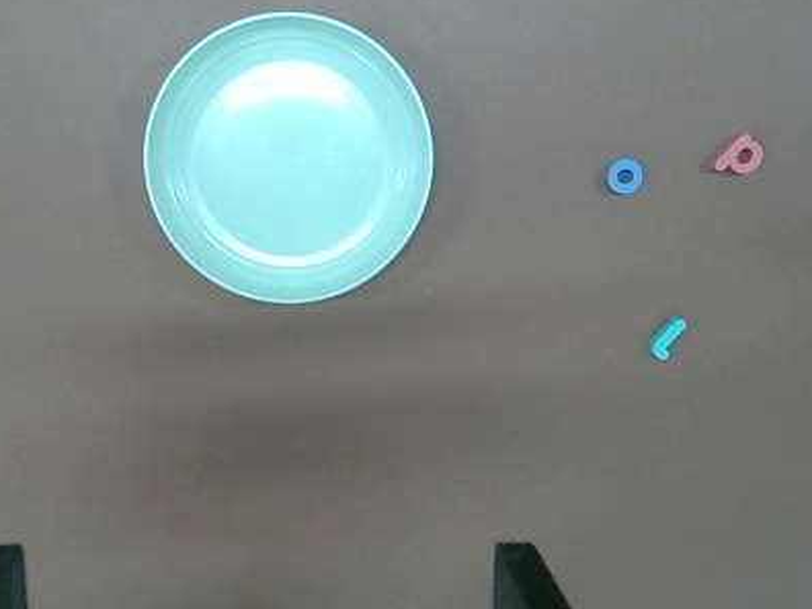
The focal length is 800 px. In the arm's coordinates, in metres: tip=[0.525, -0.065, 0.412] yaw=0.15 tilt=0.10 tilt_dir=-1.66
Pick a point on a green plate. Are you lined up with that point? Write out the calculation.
Green plate: at (290, 138)
Spot straight below the gripper: (311, 237)
Offset right in the image: about -0.014 m
Offset up in the image: about 0.071 m
Image right, in the arm's axes = (cos(yaw), sin(yaw)) = (cos(0.15), sin(0.15)) = (0.989, 0.149)
Image up, in the arm's axes = (-sin(yaw), cos(yaw)) = (-0.149, 0.989)
Move = offset right * image right + offset up * image up = -0.014 * (0.989, 0.149) + 0.071 * (-0.149, 0.989) = (-0.024, 0.068) m
New position = tip + move = (0.525, -0.065) + (-0.024, 0.068) = (0.501, 0.003) m
Length of the move = sqrt((-0.024)^2 + 0.068^2) = 0.072 m
Lined up (within 0.02 m)? 0.072 >= 0.02, so no
